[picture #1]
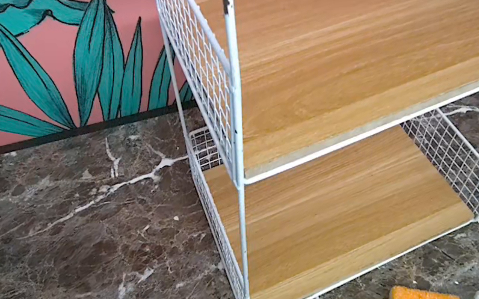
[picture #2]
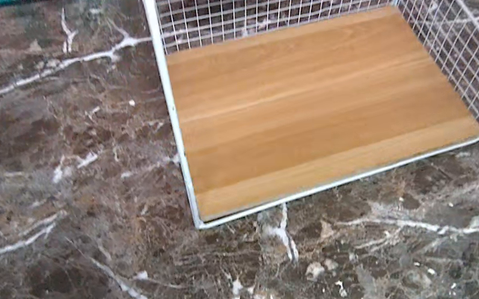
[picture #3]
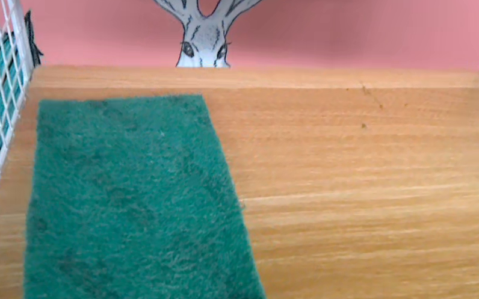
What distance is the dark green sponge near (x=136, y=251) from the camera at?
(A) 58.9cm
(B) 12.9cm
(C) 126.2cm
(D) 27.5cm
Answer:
(B) 12.9cm
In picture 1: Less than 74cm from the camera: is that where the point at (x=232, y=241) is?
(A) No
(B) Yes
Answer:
(B) Yes
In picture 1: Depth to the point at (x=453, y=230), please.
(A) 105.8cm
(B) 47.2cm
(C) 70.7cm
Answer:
(B) 47.2cm
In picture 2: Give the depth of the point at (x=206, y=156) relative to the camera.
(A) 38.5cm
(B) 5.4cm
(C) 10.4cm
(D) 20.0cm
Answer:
(A) 38.5cm
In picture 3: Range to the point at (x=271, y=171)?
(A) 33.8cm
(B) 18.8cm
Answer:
(B) 18.8cm
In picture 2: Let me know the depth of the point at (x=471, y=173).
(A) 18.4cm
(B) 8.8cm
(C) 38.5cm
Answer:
(C) 38.5cm
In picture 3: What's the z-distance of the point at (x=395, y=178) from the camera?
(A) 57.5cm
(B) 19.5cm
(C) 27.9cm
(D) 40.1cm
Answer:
(B) 19.5cm
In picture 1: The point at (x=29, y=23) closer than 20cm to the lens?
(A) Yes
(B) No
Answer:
(B) No
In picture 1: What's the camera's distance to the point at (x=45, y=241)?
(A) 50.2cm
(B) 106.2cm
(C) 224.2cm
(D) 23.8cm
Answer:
(A) 50.2cm
